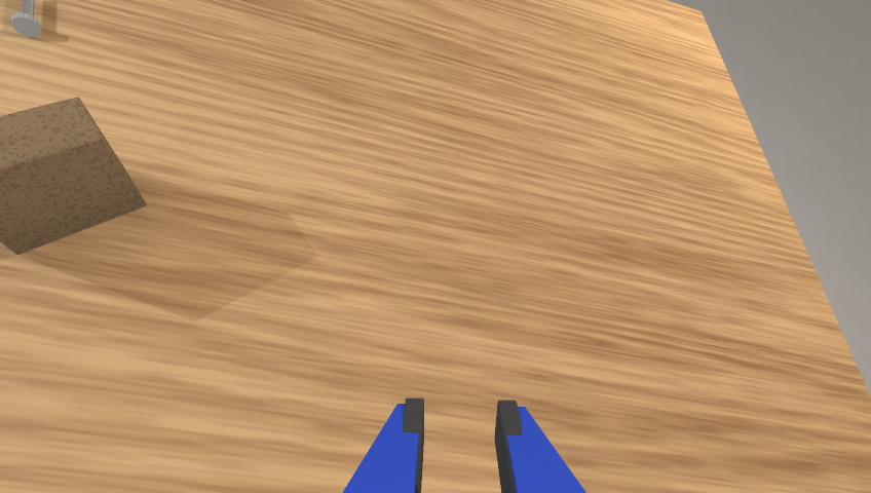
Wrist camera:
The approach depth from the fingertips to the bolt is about 213 millimetres.
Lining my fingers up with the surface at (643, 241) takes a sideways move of 148 millimetres to the right.
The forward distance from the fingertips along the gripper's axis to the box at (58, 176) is 96 millimetres.
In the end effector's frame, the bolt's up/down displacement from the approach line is 119 millimetres up.
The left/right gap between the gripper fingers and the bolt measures 282 millimetres to the left.
